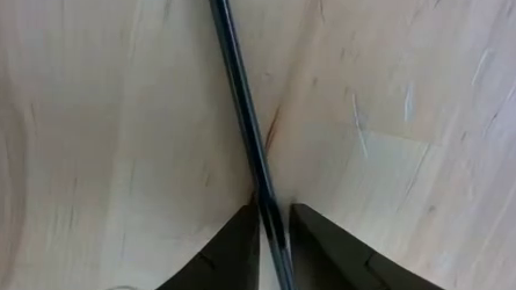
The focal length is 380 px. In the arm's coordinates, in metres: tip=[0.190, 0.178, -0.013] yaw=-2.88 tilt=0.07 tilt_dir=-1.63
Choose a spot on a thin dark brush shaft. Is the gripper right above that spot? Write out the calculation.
Thin dark brush shaft: at (261, 179)
Where the gripper would land: (281, 225)
Offset right in the image ≈ -0.006 m
Offset up in the image ≈ 0.014 m
Image right, in the arm's axes = (cos(yaw), sin(yaw)) = (cos(-2.88), sin(-2.88)) = (-0.966, -0.259)
Image up, in the arm's axes = (-sin(yaw), cos(yaw)) = (0.259, -0.966)
Move = offset right × image right + offset up × image up = -0.006 × (-0.966, -0.259) + 0.014 × (0.259, -0.966) = (0.009, -0.012) m
Target = tip + move = (0.190, 0.178) + (0.009, -0.012) = (0.199, 0.166) m
Length of the move = √(0.009² + (-0.012)²) = 0.015 m
Lined up (within 0.02 m)? 0.015 < 0.02, so yes
